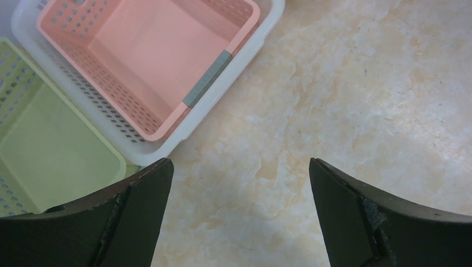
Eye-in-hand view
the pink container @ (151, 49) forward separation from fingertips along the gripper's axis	11 inches
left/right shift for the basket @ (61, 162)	12 inches to the left
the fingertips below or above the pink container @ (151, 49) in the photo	below
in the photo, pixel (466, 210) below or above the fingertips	below
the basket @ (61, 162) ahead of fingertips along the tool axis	5 inches
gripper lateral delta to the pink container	6 inches to the left
